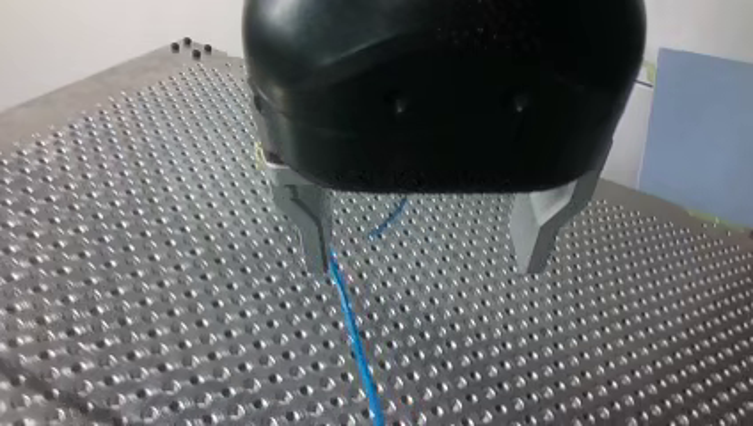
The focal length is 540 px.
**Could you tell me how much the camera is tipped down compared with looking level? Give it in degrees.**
33°

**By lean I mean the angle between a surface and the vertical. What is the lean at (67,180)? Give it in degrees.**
90°

